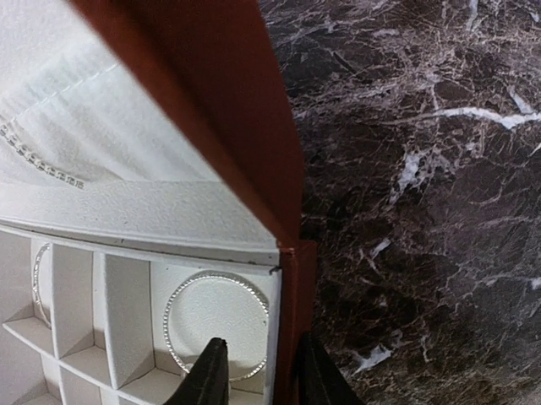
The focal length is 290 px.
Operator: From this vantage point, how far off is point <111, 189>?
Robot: 107 millimetres.
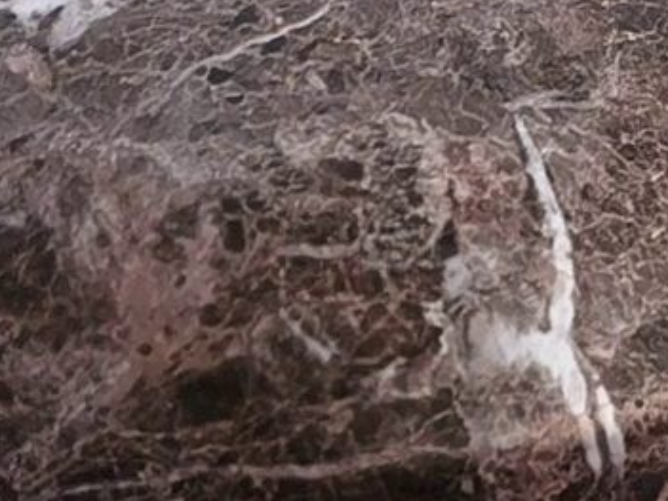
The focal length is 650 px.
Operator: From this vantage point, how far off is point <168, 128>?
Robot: 112 millimetres.
